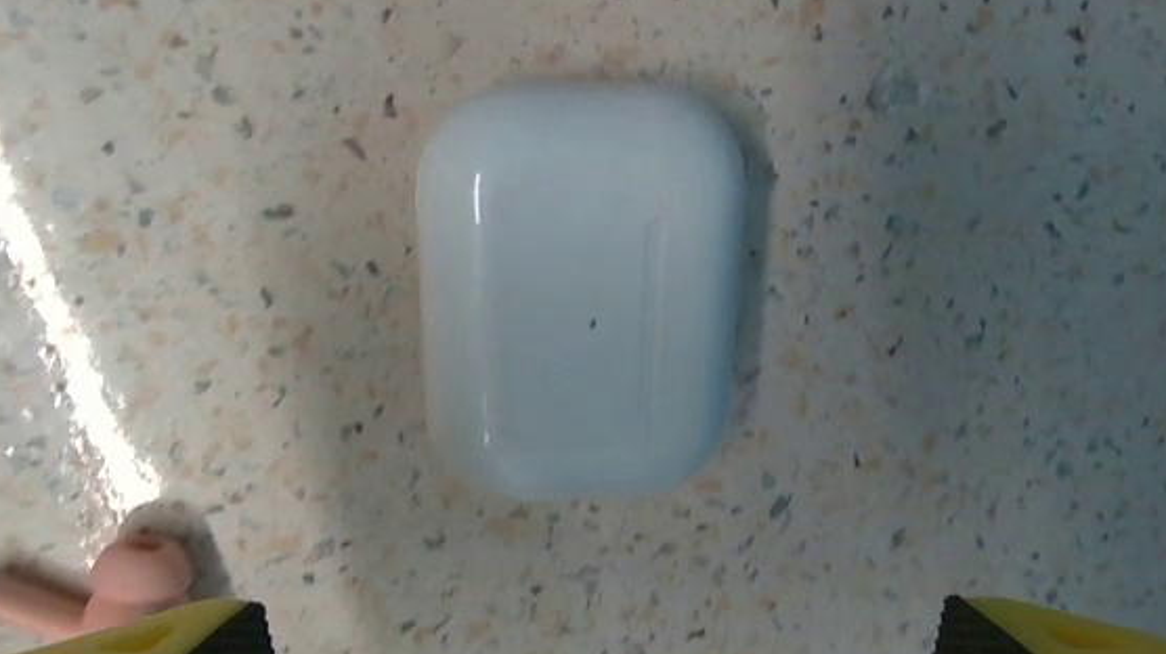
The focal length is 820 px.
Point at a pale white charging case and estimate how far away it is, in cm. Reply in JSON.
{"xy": [584, 290], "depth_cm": 10.7}
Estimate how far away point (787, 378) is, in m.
0.140
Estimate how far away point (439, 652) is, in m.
0.144
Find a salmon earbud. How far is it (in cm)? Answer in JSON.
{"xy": [101, 583], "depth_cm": 12.0}
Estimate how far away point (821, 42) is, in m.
0.123
